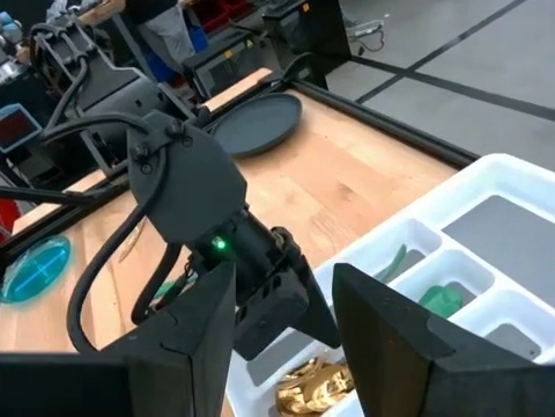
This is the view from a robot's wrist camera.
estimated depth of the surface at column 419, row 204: 17.3 inches.
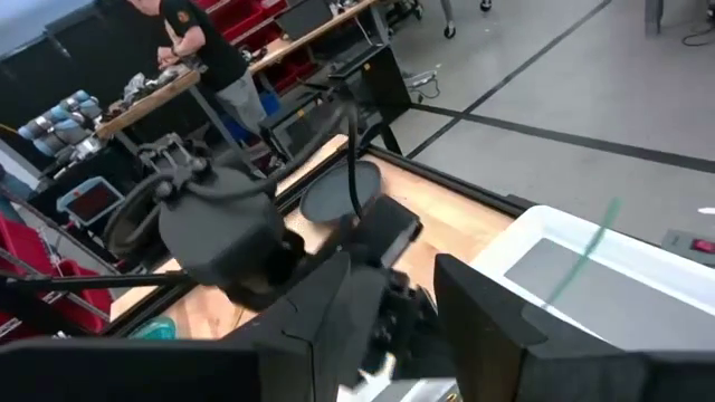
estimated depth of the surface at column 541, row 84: 94.2 inches.
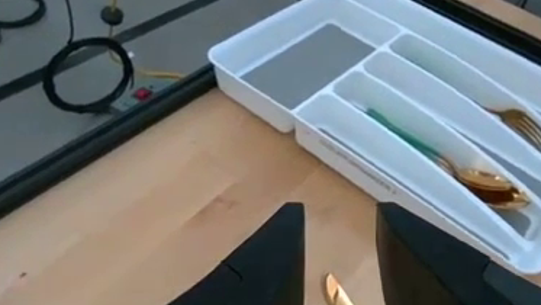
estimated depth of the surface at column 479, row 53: 23.3 inches.
